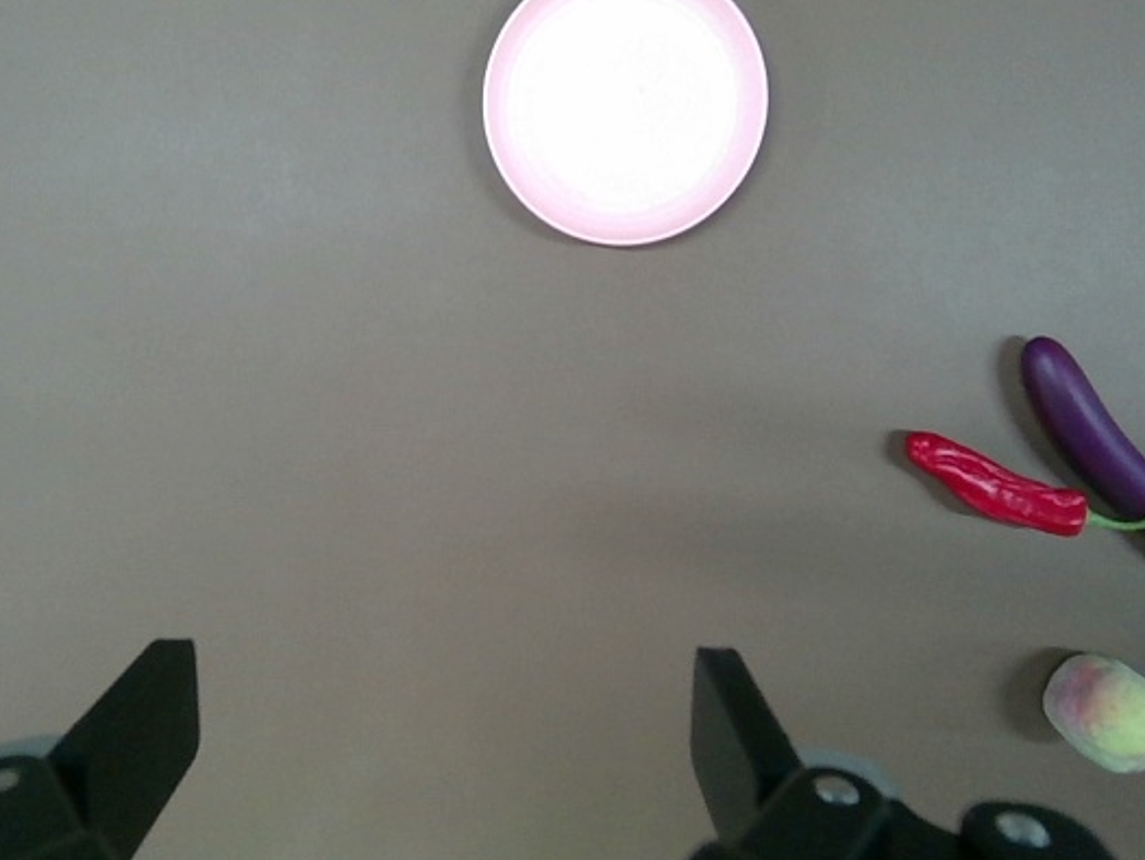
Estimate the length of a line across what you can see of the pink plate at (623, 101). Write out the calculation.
True size ≈ 20.0 cm
Edges: (484, 101), (767, 101)
Size in pixels = 767 - 484 = 283 px
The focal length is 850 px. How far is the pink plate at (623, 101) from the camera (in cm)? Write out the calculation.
Depth = focal length × true size / size in pixels = 850 × 20.0 / 283 = 60.1 cm
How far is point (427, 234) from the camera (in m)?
0.629
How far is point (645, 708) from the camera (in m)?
0.664
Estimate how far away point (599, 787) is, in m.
0.673
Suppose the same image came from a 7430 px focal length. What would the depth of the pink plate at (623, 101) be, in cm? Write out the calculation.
Depth = focal length × true size / size in pixels = 7430 × 20.0 / 283 = 525.1 cm
